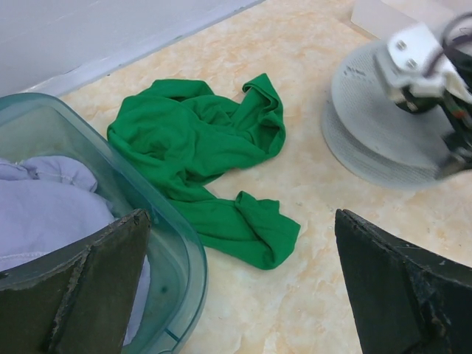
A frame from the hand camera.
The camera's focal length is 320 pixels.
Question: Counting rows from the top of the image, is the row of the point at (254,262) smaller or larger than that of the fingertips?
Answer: larger

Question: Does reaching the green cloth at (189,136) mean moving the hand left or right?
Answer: left

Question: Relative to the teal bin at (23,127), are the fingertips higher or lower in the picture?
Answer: lower

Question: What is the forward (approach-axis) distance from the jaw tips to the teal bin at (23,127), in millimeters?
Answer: 224 millimetres

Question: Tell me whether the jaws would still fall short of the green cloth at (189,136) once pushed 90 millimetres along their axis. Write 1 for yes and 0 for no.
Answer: 1

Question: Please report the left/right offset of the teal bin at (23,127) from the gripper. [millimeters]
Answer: left 276 millimetres

